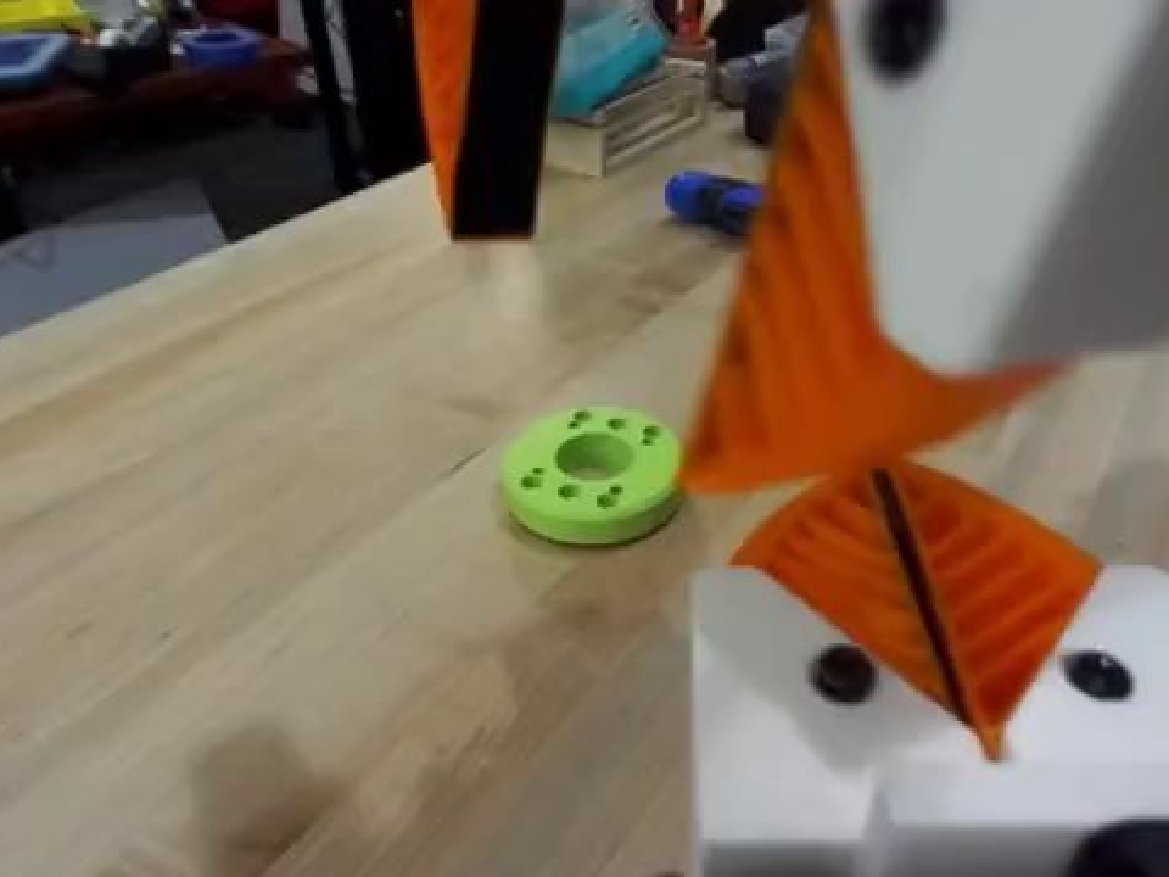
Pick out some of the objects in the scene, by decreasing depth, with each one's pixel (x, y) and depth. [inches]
wooden box: [668, 103], 33.4 in
teal plastic bag: [602, 49], 29.9 in
green round disc: [590, 476], 17.5 in

